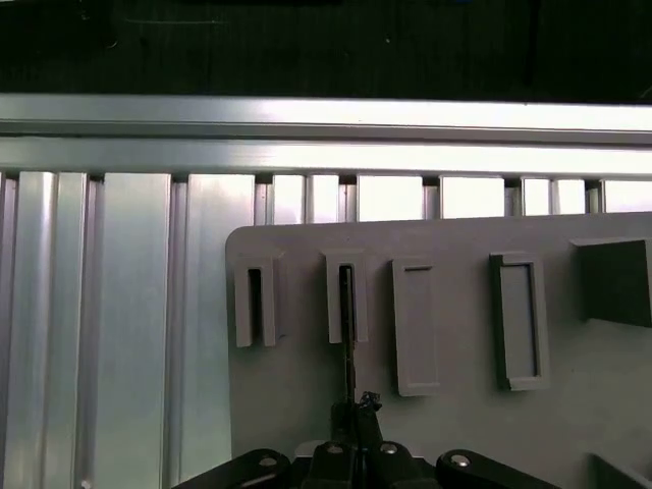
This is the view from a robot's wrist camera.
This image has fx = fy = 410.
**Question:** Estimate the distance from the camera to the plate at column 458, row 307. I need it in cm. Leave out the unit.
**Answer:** 18.2

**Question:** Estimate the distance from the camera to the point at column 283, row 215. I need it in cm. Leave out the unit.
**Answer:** 18.9

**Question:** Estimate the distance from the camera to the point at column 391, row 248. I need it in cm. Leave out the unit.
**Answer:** 18.3

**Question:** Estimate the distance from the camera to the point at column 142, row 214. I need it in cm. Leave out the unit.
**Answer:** 18.8

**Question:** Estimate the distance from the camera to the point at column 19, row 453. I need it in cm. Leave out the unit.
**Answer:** 18.1

